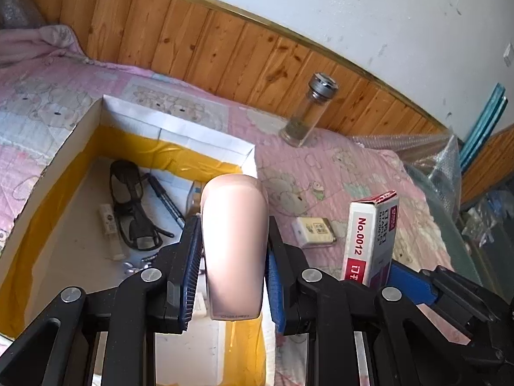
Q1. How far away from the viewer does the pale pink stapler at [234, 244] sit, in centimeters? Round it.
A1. 9 cm

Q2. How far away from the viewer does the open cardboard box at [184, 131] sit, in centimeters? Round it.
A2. 35 cm

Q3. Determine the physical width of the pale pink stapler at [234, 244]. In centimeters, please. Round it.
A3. 2 cm

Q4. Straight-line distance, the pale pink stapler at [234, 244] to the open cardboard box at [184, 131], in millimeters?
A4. 278 mm

